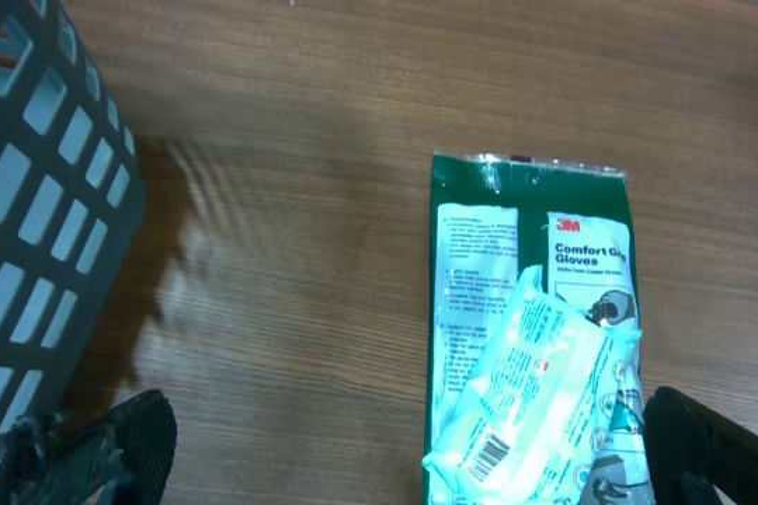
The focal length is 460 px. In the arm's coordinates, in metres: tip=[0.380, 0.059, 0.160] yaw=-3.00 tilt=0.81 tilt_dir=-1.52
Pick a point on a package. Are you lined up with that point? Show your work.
Package: pixel (521, 436)
Spot straight below the gripper: (381, 417)
Offset right in the image ~ 0.068 m
Offset up in the image ~ -0.009 m
Image right, in the arm's axes = (cos(yaw), sin(yaw)) = (cos(-3.00), sin(-3.00)) = (-0.990, -0.141)
Image up, in the arm's axes = (-sin(yaw), cos(yaw)) = (0.141, -0.990)
Move = offset right * image right + offset up * image up = 0.068 * (-0.990, -0.141) + (-0.009) * (0.141, -0.990) = (-0.069, -0.001) m
Target = tip + move = (0.380, 0.059) + (-0.069, -0.001) = (0.311, 0.058) m
Length of the move = sqrt((-0.069)**2 + (-0.001)**2) = 0.069 m
Lined up (within 0.02 m)? 0.069 >= 0.02, so no
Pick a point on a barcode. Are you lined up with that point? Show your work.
Barcode: pixel (493, 450)
Spot straight below the gripper: (381, 417)
Offset right in the image ~ 0.055 m
Offset up in the image ~ -0.015 m
Image right, in the arm's axes = (cos(yaw), sin(yaw)) = (cos(-3.00), sin(-3.00)) = (-0.990, -0.141)
Image up, in the arm's axes = (-sin(yaw), cos(yaw)) = (0.141, -0.990)
Move = offset right * image right + offset up * image up = 0.055 * (-0.990, -0.141) + (-0.015) * (0.141, -0.990) = (-0.057, 0.007) m
Target = tip + move = (0.380, 0.059) + (-0.057, 0.007) = (0.323, 0.066) m
Length of the move = sqrt((-0.057)**2 + 0.007**2) = 0.057 m
Lined up (within 0.02 m)? 0.057 >= 0.02, so no
